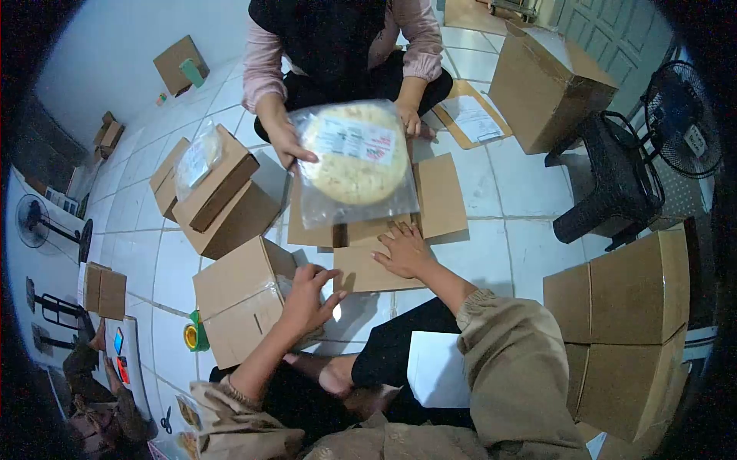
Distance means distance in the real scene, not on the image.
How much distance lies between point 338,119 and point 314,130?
4.8 cm

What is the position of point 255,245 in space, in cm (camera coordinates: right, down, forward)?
(-22.8, 3.3, 43.2)

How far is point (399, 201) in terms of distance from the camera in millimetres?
455

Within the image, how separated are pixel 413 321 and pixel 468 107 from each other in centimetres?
72.6

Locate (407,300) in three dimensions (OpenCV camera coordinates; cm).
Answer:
(9.0, 17.4, 54.8)

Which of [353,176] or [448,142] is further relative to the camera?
[448,142]

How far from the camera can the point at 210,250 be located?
468mm

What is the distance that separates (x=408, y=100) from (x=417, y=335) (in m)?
0.513

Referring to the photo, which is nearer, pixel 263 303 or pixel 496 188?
pixel 263 303

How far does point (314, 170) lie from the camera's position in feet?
1.300

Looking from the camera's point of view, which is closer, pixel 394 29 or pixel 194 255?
pixel 394 29

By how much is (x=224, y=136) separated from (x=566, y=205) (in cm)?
100.1

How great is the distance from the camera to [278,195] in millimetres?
660

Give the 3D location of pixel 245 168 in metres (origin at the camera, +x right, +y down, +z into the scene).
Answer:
(-0.281, -0.136, 0.473)

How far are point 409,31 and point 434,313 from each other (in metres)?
0.642

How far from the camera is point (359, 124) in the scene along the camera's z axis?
1.321ft

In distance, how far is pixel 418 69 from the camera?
0.465m

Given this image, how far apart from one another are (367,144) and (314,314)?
0.988ft

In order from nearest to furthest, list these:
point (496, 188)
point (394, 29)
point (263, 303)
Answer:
point (263, 303) < point (394, 29) < point (496, 188)

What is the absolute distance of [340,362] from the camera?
1.517 ft

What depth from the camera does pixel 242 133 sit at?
2.515 ft

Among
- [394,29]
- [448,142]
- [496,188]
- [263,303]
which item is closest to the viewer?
[263,303]

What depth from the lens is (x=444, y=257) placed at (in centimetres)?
56.8
